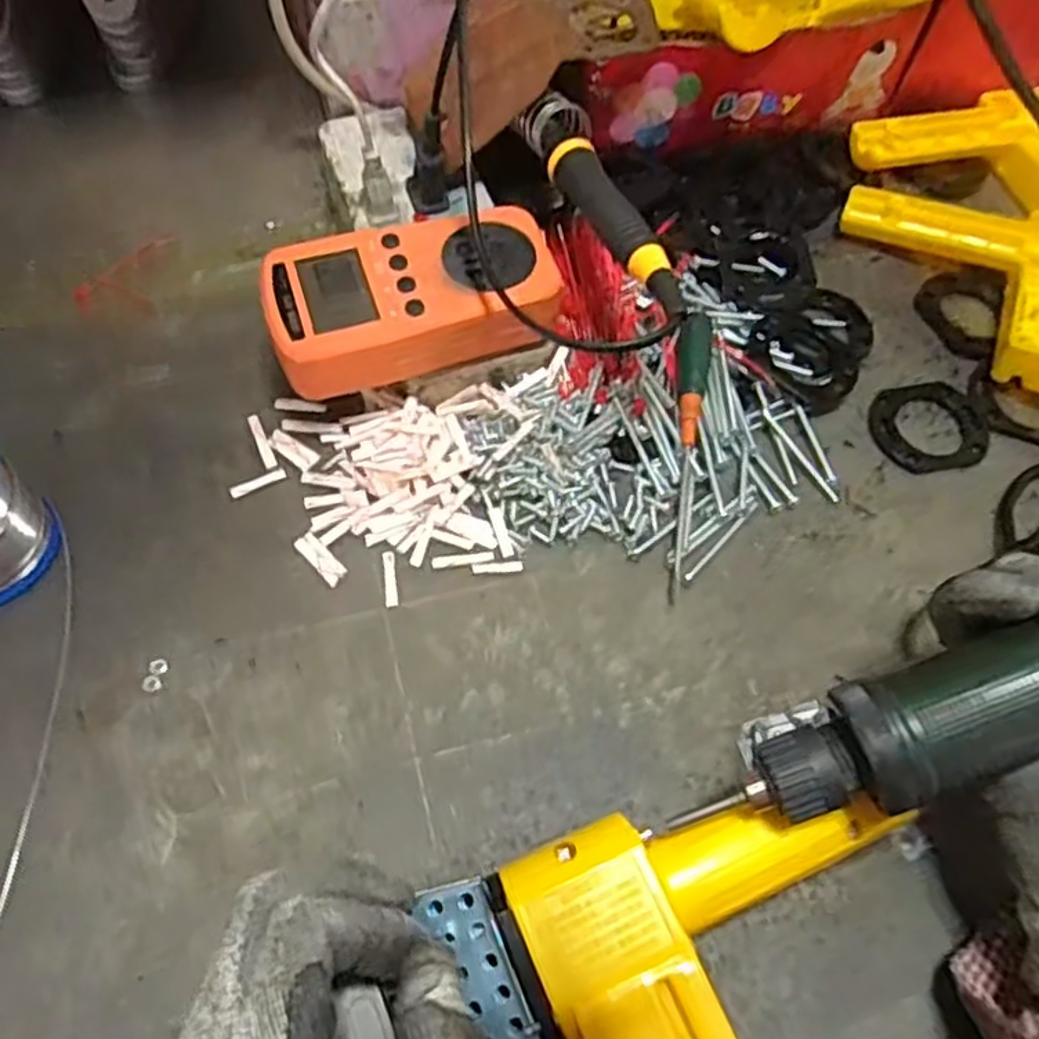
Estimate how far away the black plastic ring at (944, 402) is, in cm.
42.2
